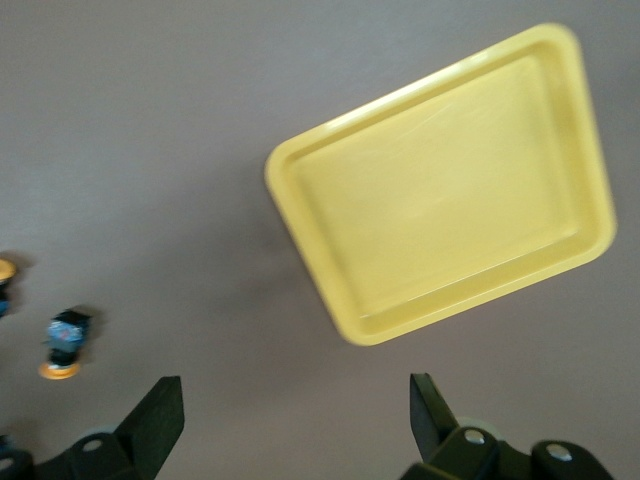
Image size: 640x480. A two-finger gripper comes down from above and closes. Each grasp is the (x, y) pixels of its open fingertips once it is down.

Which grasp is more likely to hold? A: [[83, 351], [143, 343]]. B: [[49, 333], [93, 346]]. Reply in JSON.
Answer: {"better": "B", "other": "finger_hits_object"}

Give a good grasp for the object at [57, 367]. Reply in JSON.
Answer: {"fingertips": [[42, 334], [99, 351]]}

